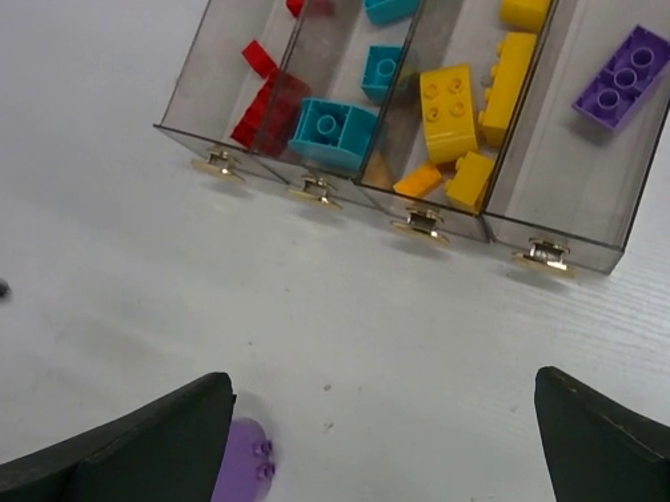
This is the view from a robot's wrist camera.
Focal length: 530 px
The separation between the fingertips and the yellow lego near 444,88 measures 24.5 cm.
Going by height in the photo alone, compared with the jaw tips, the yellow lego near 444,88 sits higher.
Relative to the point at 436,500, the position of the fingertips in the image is higher.
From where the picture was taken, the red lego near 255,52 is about 40.4 cm away.
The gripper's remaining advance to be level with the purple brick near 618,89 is 23.0 cm.
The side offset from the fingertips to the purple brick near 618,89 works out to 14.0 cm right.
